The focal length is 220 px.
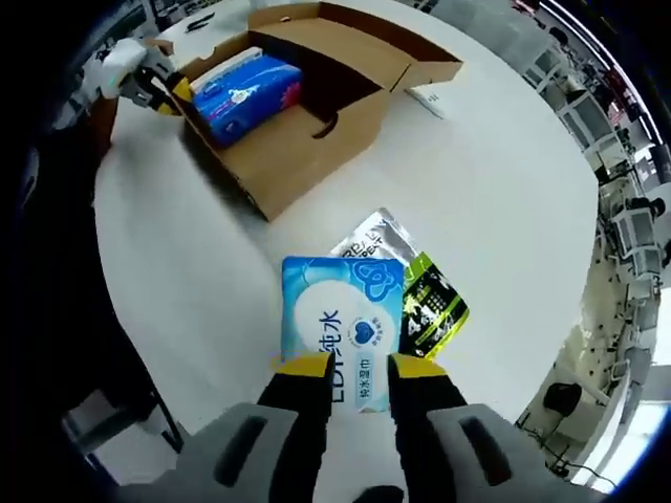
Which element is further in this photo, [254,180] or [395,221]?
[395,221]

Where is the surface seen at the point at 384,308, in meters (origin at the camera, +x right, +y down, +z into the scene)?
(0.024, 0.038, 0.157)

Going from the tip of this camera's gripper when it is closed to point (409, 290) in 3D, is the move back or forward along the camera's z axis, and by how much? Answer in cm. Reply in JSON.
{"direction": "forward", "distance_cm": 9.6}

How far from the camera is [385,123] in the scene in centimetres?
26.4

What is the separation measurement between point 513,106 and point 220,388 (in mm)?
756

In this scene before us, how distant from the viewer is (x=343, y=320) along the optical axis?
0.15 metres

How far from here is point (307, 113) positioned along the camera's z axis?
0.25m

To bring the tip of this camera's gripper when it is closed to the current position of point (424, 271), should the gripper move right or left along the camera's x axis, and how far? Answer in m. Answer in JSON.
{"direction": "right", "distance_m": 0.067}

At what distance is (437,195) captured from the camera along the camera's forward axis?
0.25 m

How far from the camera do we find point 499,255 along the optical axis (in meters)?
0.25

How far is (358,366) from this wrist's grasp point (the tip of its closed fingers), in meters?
0.03

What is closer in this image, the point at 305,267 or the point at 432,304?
the point at 305,267

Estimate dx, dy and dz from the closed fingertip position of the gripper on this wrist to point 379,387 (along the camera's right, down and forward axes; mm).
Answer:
(9, 43, 17)

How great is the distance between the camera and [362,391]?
0.468 ft

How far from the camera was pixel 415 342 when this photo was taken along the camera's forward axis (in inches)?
8.50

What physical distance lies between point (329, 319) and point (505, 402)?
0.31m

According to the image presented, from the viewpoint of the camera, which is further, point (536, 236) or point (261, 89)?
point (536, 236)

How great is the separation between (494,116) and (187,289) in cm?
57.6

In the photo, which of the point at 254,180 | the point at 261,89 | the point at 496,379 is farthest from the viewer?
the point at 496,379

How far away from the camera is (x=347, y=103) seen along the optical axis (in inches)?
8.25

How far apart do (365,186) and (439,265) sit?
0.12m

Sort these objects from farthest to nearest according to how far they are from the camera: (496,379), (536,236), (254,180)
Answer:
(536,236), (496,379), (254,180)

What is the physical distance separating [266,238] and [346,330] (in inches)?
5.21

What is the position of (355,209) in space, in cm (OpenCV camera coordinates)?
(0.5, -5.1, 23.8)

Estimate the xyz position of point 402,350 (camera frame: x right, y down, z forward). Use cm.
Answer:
(5.3, 9.9, 21.4)

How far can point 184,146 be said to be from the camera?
23.1 cm

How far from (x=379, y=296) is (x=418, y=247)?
0.335 ft
